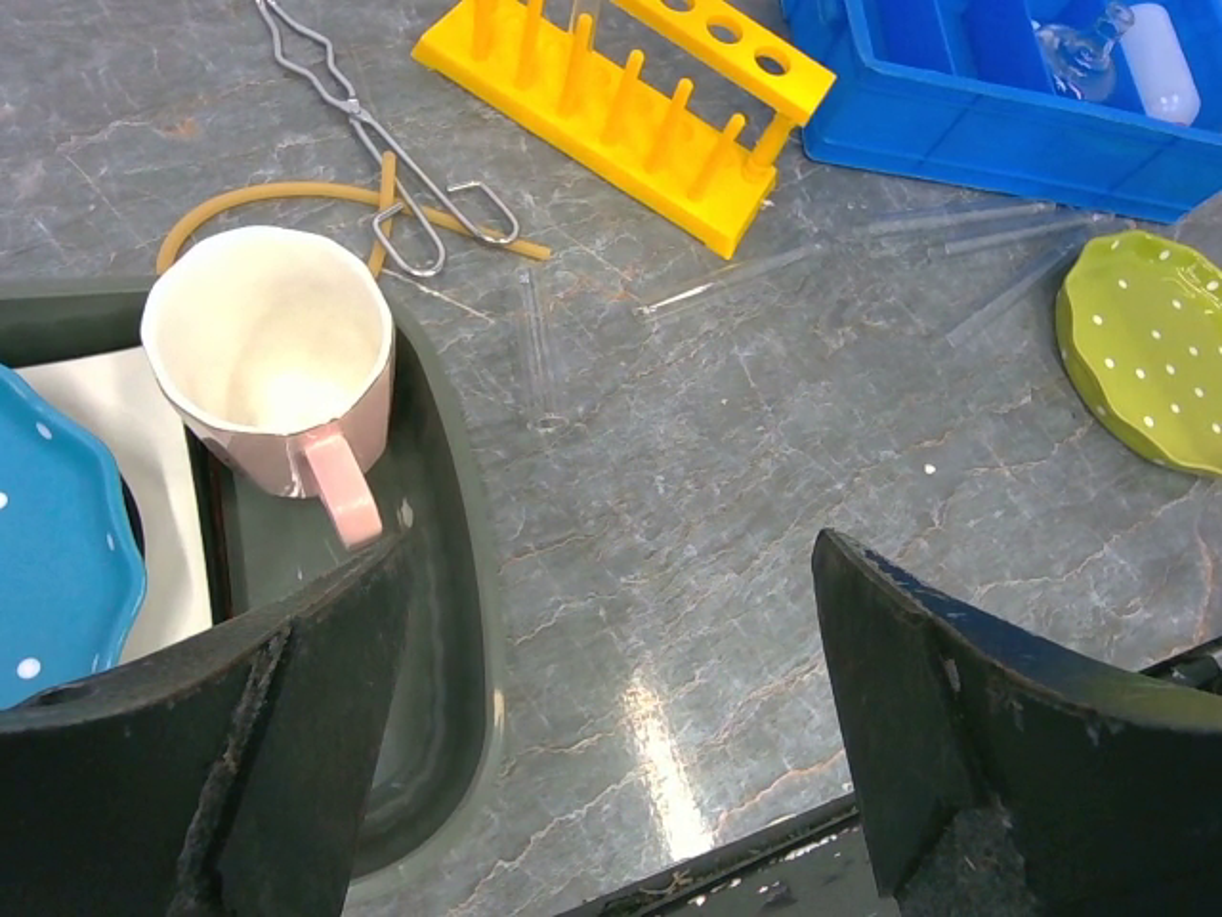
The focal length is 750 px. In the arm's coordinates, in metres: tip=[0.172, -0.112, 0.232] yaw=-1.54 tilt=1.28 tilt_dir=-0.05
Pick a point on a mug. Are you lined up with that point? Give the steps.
Mug: pixel (264, 325)
Going straight down, the gripper lands at: (512, 662)
Offset right in the picture ~ -0.114 m
Offset up in the picture ~ 0.136 m
Picture right, in the arm's axes = (cos(yaw), sin(yaw)) = (cos(-1.54), sin(-1.54)) = (0.031, -1.000)
Picture up, in the arm's axes = (-sin(yaw), cos(yaw)) = (1.000, 0.031)
Move = offset right * picture right + offset up * picture up = -0.114 * (0.031, -1.000) + 0.136 * (1.000, 0.031) = (0.132, 0.118) m
Target = tip + move = (0.172, -0.112) + (0.132, 0.118) = (0.304, 0.006) m
Length of the move = sqrt(0.132**2 + 0.118**2) = 0.177 m
Lined up (within 0.02 m)? 0.177 >= 0.02, so no
